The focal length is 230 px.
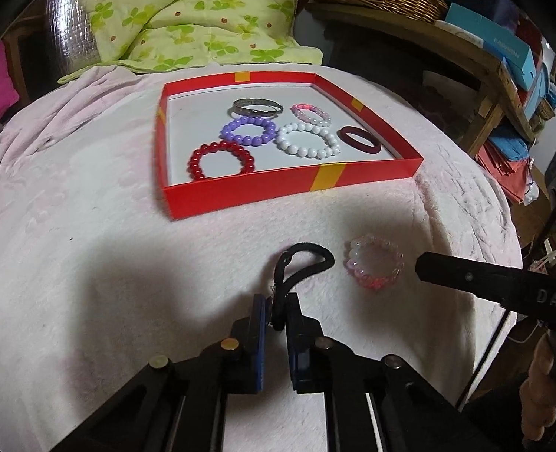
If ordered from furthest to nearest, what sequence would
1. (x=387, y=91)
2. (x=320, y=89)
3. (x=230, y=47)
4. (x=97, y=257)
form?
1. (x=230, y=47)
2. (x=387, y=91)
3. (x=320, y=89)
4. (x=97, y=257)

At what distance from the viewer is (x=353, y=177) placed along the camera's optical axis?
0.638 ft

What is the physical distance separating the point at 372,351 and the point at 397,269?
0.07 meters

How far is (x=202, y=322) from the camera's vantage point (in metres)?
0.12

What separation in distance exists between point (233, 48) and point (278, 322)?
746mm

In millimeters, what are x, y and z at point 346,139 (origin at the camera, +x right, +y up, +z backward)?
(80, 101, -243)

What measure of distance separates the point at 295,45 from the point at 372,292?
0.77m

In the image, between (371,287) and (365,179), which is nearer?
(371,287)

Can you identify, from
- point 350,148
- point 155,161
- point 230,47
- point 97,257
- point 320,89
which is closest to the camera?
point 97,257

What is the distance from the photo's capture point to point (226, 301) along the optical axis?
0.13 meters

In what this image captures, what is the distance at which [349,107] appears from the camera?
30.5 cm

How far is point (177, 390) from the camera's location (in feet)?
0.19

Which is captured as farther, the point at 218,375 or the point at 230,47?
the point at 230,47

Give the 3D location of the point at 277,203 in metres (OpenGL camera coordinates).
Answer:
(-0.001, 0.017, -0.177)

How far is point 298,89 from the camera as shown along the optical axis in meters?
0.34

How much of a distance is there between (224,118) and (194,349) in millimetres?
241

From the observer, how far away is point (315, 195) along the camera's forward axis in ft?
0.62

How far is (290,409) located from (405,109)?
58.0cm

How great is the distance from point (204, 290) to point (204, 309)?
0.01m

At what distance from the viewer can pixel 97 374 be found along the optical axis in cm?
8.5

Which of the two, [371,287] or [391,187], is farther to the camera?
[391,187]

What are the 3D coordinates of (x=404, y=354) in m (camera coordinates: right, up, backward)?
(0.087, -0.084, -0.118)

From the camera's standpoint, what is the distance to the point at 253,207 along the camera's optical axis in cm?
17.3
